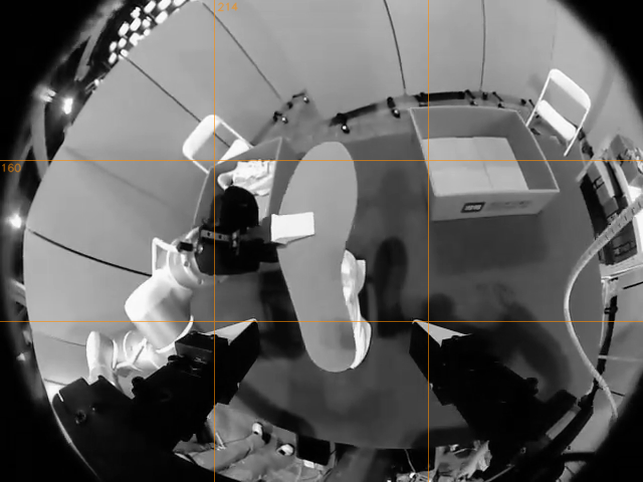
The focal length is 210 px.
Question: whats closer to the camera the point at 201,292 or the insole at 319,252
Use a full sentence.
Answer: In this photo, of the point at 201,292 and the insole at 319,252, the one closer to the camera is the insole at 319,252.

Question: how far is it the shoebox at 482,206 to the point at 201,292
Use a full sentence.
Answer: The real-world distance between the shoebox at 482,206 and the point at 201,292 is approximately 39.9in.

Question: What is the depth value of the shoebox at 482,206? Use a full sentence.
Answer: The distance from the camera to the shoebox at 482,206 is 16.3in.

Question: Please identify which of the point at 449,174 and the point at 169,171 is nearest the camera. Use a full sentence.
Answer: Of the point at 449,174 and the point at 169,171, the one in front from the camera's view is the point at 449,174.

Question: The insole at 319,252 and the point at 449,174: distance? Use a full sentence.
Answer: The real-world distance between the insole at 319,252 and the point at 449,174 is approximately 20.8in.

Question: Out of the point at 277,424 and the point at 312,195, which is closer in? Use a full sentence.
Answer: For the point at 277,424 versus the point at 312,195, closer to the camera is the point at 312,195.

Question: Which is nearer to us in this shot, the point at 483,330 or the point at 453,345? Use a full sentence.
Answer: The nearer to the camera, of the point at 483,330 and the point at 453,345, is the point at 453,345.

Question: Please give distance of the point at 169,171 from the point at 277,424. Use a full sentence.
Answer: The distance of the point at 169,171 from the point at 277,424 is about 77.1in.

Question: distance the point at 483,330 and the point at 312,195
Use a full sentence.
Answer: The point at 483,330 and the point at 312,195 are 19.9in apart.

